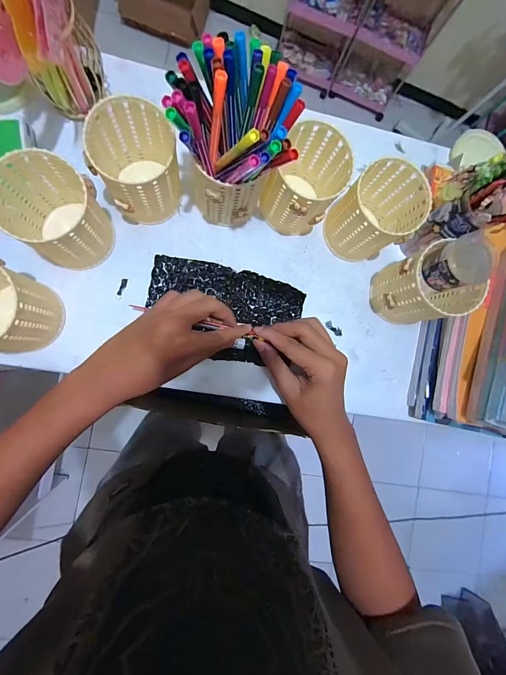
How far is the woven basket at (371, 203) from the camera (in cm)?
38.0
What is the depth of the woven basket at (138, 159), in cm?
34.4
